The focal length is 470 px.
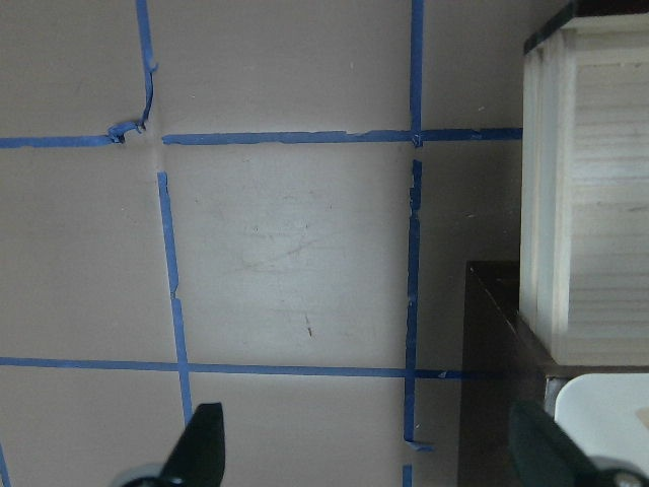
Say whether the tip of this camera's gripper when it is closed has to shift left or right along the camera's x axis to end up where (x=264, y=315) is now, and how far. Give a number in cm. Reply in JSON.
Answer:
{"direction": "left", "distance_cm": 7.7}

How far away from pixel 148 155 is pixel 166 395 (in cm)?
25.8

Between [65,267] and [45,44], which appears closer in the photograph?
[45,44]

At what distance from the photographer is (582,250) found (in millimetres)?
318

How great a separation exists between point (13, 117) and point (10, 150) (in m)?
0.033

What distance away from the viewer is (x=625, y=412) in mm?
238

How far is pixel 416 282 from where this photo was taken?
0.456m

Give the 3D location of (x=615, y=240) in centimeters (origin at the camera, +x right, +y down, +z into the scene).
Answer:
(19.3, -0.3, 31.5)

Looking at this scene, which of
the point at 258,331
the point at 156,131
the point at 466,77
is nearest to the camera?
the point at 466,77

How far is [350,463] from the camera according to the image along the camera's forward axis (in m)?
0.515

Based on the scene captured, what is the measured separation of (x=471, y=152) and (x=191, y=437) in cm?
36.5

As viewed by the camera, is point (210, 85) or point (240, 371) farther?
point (240, 371)

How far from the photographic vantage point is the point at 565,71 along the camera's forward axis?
0.839 feet

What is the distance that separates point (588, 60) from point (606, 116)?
39mm

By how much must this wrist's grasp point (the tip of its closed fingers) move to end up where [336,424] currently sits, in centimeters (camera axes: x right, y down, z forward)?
(-0.3, 13.5, 34.4)

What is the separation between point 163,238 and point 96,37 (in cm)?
19.3

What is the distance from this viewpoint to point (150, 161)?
44.9cm

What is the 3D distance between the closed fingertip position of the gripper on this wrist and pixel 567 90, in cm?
20.8

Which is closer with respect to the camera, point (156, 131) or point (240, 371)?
point (156, 131)

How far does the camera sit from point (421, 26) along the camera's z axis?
1.305 feet

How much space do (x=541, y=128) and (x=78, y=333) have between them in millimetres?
482

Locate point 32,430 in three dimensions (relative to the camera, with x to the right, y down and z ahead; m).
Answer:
(-0.342, 0.215, 0.544)

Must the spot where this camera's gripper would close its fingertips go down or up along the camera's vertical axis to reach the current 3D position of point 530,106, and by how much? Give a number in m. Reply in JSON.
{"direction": "up", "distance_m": 0.147}

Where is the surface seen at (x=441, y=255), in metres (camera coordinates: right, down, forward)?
(0.109, 0.009, 0.447)

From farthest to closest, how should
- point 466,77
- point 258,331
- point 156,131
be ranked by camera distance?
point 258,331 → point 156,131 → point 466,77

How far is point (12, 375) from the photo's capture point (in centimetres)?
52.6

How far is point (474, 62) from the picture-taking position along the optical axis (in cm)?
40.1
